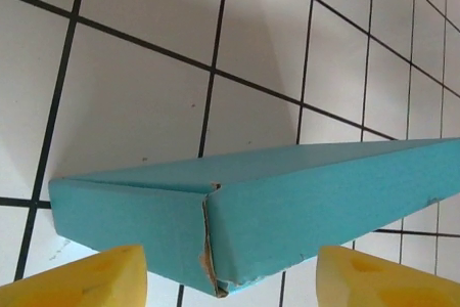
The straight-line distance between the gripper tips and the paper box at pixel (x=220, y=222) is 19mm.
